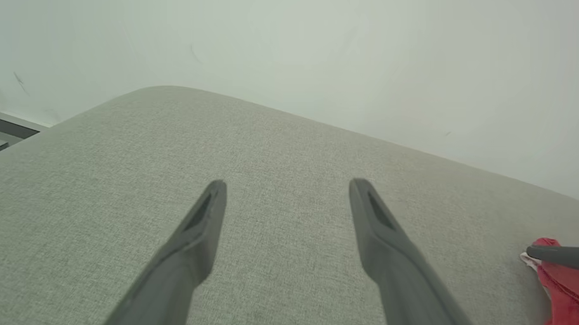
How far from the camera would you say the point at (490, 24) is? 0.58 m
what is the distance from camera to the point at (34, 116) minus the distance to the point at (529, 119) 0.17 m
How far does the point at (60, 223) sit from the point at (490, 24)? 0.72 m
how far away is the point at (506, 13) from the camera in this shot 0.57 m
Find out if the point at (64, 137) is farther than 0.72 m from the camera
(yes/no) no
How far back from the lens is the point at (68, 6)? 0.67 m
